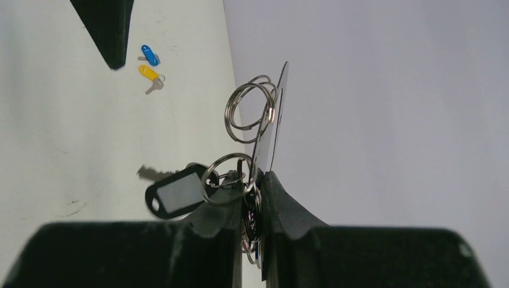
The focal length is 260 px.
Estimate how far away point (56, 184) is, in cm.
38.4
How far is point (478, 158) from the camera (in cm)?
51.8
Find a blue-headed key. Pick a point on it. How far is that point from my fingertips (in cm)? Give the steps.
Where the fingertips would meet: at (252, 177), depth: about 14.9 cm
Blue-headed key: at (150, 57), depth: about 56.2 cm
Ahead = object depth - fingertip depth = 56.2 - 14.9 = 41.3 cm
Right of the fingertips: about -22.6 cm
Down from the fingertips: about -21.2 cm
Straight-line distance = sqrt(ahead^2 + right^2 + down^2) = sqrt(41.3^2 + (-22.6)^2 + (-21.2)^2) = 51.6 cm
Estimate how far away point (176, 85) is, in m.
0.613
